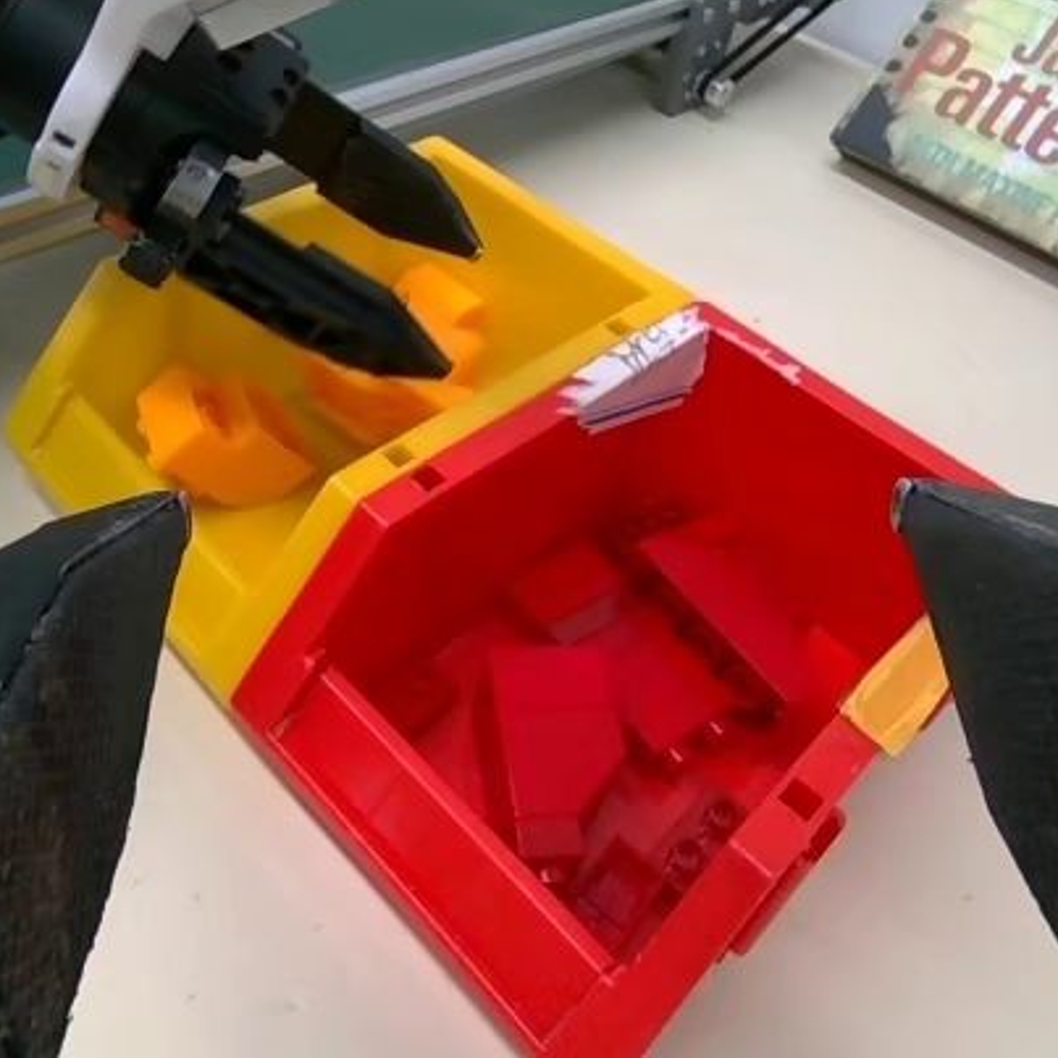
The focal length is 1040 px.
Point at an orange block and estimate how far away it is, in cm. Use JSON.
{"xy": [221, 442], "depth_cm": 31.1}
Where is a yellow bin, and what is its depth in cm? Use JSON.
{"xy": [565, 295], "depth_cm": 34.3}
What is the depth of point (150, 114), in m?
0.236
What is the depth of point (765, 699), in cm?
27.6
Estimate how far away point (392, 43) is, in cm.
44.7
